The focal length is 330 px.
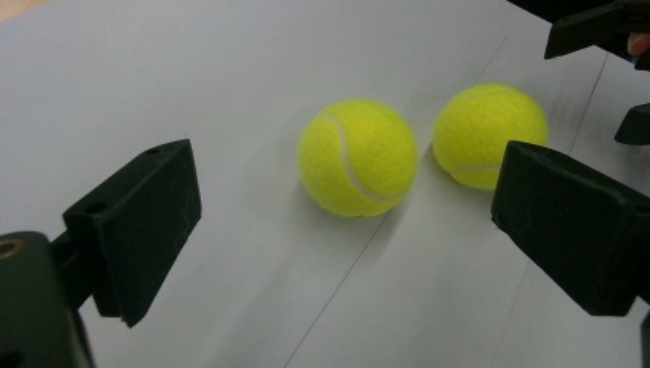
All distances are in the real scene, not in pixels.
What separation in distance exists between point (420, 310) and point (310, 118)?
0.146m

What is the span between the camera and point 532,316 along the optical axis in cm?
19.8

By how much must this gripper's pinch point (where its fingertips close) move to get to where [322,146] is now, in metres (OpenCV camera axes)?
(-0.006, -0.014, 0.059)

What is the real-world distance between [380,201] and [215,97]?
14.4 centimetres

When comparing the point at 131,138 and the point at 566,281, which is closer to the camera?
the point at 566,281

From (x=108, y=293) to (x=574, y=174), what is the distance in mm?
96

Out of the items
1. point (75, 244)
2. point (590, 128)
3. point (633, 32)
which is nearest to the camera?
point (75, 244)

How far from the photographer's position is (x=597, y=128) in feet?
0.932

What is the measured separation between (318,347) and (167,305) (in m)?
0.080

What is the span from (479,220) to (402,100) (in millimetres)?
109

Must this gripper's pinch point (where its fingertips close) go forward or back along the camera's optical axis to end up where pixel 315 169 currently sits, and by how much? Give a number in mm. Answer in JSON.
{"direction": "forward", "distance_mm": 63}

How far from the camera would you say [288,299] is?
180 millimetres

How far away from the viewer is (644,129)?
165mm

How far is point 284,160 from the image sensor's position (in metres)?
0.222

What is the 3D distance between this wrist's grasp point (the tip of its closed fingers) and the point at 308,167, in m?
0.068

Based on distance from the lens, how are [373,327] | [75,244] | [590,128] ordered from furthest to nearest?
[590,128] > [373,327] > [75,244]

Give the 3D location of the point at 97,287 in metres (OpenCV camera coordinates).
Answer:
(-0.044, 0.020, 0.064)

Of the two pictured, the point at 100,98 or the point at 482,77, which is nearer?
the point at 100,98

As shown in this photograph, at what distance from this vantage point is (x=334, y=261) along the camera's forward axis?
195 mm

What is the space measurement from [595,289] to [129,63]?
11.12 inches

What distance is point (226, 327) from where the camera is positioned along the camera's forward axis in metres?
0.169

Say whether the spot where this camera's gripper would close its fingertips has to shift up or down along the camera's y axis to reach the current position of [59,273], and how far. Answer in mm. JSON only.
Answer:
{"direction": "down", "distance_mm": 19}

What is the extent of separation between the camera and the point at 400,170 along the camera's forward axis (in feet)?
0.548

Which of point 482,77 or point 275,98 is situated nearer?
point 275,98

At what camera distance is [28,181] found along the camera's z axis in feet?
0.614

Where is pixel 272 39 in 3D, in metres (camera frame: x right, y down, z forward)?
(-0.044, -0.120, 0.274)

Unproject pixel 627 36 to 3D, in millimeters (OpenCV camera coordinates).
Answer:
(194, -95, 213)
